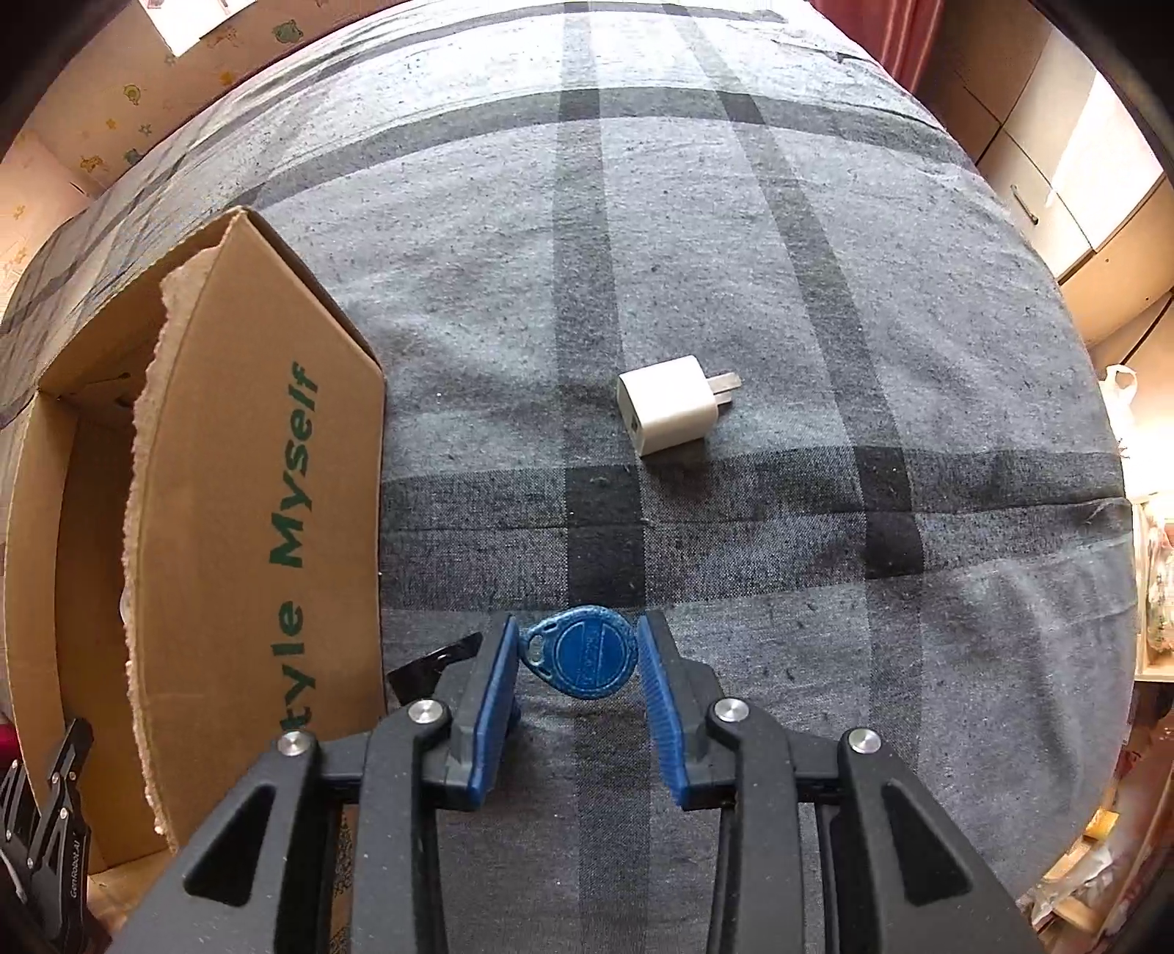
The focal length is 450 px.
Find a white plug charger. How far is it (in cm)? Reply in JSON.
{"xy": [670, 402], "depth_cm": 15.0}
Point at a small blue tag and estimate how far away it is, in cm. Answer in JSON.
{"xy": [580, 650], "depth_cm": 11.3}
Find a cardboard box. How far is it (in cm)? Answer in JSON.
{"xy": [197, 485], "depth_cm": 7.9}
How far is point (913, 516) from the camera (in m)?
0.150
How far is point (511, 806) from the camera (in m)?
0.145
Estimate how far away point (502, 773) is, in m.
0.149
